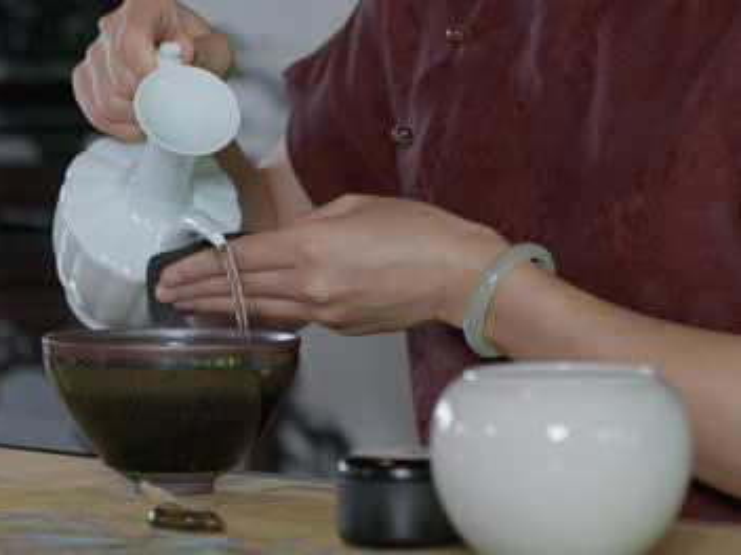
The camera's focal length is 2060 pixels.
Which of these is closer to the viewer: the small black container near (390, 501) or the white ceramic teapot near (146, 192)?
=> small black container
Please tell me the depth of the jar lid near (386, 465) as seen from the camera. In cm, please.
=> 89.3
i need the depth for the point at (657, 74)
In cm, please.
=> 122.9
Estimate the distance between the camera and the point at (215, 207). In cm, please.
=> 120.8
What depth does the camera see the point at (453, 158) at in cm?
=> 134.4
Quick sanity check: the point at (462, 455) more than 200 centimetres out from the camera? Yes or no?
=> no
